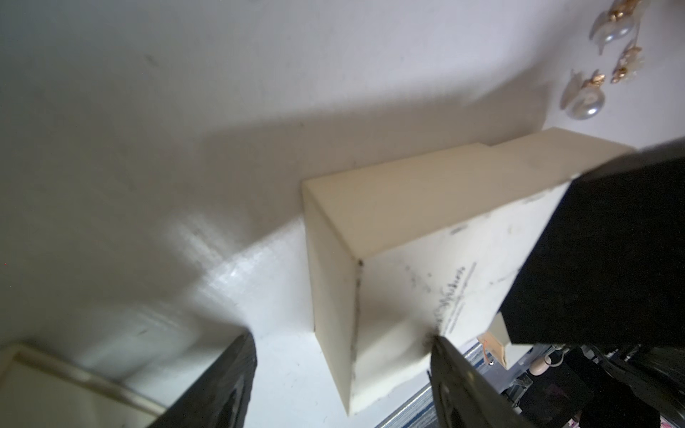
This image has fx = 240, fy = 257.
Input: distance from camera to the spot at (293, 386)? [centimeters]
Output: 13.1 centimeters
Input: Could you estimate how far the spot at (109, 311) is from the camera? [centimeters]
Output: 6.4 centimeters
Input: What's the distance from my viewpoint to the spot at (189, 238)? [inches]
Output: 2.5 inches
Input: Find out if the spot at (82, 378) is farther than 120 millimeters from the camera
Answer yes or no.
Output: no
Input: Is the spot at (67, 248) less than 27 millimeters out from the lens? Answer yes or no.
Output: no
